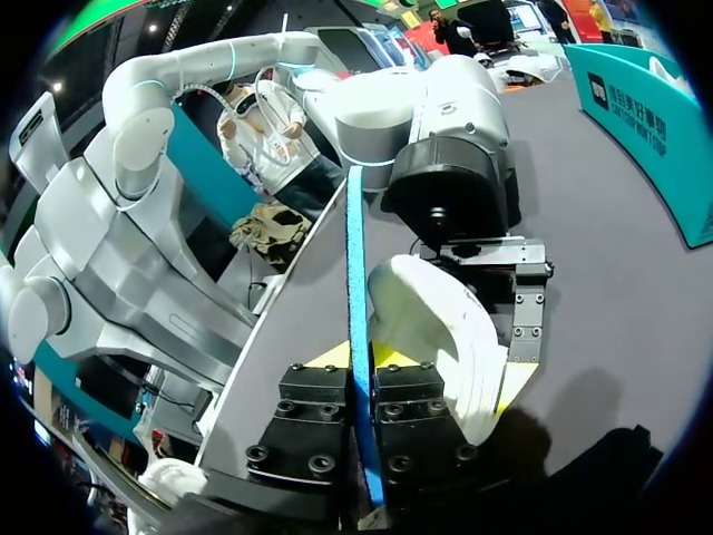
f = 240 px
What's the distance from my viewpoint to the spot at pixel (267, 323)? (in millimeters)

About 385 millimeters.

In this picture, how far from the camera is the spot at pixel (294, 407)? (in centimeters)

About 7.1 centimeters.

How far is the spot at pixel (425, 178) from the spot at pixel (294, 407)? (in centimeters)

About 11.8 centimeters.

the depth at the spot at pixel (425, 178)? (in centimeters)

About 11.3 centimeters.

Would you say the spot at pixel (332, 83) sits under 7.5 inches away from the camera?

No.

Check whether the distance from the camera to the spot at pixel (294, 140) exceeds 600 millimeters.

Yes.

